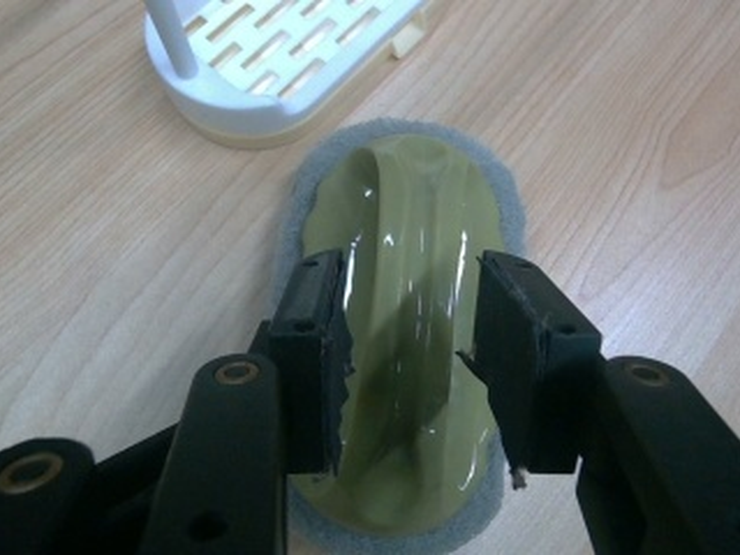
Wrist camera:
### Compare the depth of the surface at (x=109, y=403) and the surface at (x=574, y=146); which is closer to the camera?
The surface at (x=109, y=403).

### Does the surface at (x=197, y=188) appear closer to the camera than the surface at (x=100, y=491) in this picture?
Nope.

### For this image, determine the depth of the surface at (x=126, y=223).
17.7 centimetres.

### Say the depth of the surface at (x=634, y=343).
17.7 centimetres.

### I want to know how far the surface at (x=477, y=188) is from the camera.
14.7 centimetres.

